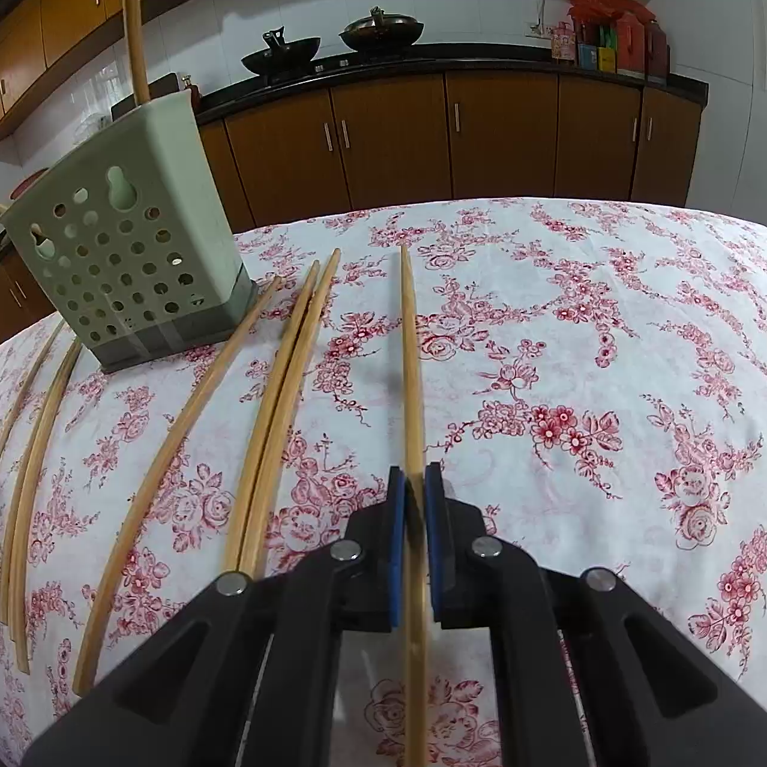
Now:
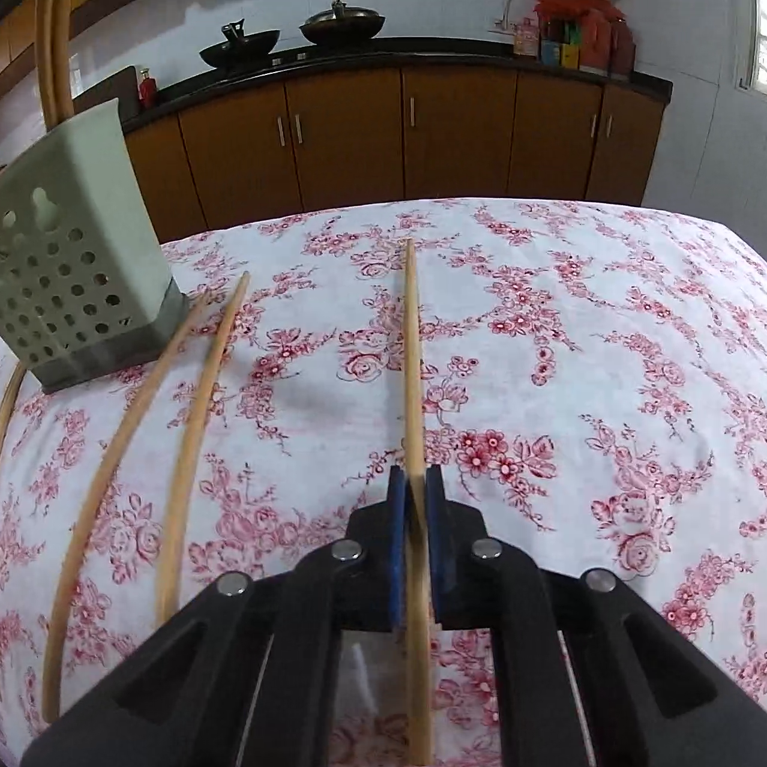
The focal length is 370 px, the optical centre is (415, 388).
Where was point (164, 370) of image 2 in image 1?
[235, 349]
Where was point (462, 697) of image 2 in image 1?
hidden
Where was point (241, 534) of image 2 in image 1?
[317, 500]
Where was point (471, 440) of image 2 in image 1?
[543, 414]
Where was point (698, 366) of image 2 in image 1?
[745, 356]
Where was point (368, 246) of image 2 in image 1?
[433, 240]
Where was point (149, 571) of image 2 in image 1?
[216, 538]
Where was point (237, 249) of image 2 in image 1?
[303, 241]
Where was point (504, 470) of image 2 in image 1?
[574, 442]
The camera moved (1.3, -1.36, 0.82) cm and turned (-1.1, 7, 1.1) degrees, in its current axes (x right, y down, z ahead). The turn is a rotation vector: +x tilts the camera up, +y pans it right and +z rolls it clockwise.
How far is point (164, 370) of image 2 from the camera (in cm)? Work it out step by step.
Same point in image 1: (235, 349)
Lens distortion: too large to triangulate
Depth ≈ 16.9 cm
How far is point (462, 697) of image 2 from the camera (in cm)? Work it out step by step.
Same point in image 1: hidden, so can't triangulate
Depth ≈ 8.4 cm
